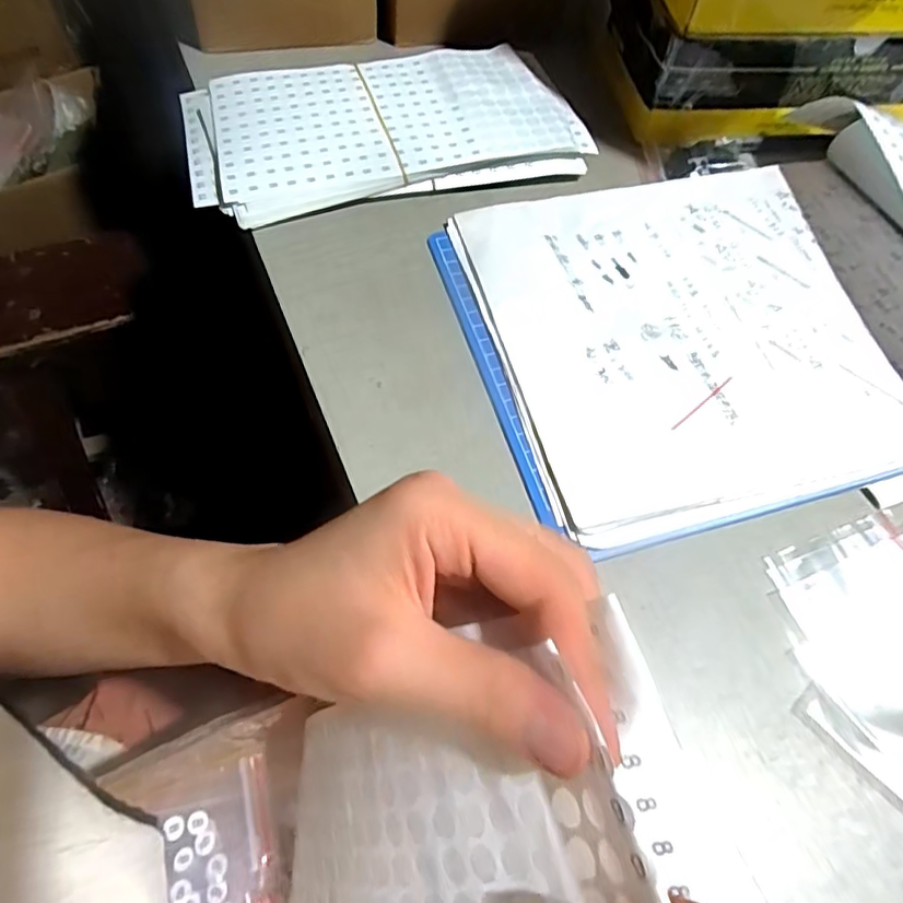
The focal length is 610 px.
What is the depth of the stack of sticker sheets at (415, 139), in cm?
42.0
